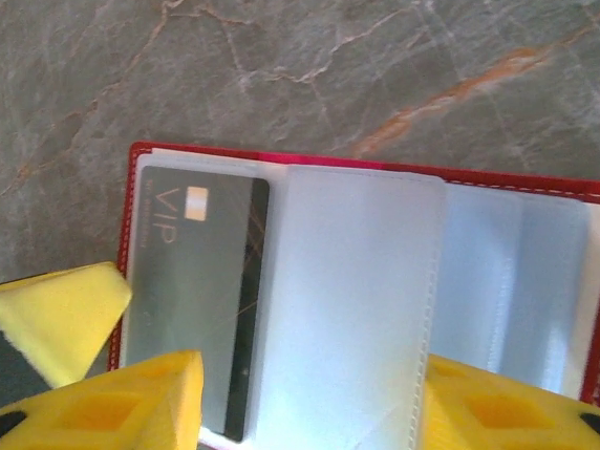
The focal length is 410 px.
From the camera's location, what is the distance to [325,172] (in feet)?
0.312

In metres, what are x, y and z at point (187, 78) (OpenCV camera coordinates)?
(-0.043, -0.056, 0.153)

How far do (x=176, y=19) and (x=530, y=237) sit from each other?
0.145 metres

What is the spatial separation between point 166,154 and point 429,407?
0.121 meters

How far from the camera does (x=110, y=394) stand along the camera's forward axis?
0.072m

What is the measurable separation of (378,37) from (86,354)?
0.409ft

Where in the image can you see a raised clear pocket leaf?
(352, 303)

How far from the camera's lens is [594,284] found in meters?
0.089

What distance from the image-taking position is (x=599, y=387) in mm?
89

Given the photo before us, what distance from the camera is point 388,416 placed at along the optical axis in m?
0.088

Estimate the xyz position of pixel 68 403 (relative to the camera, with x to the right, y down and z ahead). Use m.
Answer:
(-0.039, 0.030, 0.069)

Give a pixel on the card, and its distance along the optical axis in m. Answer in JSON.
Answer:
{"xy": [185, 272], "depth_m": 0.138}

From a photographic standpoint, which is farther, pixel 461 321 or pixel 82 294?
pixel 82 294

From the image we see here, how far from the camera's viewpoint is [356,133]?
0.390 ft

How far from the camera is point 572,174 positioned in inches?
3.63

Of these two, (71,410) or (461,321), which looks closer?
(71,410)

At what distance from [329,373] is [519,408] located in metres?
0.040

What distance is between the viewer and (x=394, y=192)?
85 mm

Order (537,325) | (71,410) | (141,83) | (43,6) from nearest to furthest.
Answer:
(71,410) < (537,325) < (141,83) < (43,6)
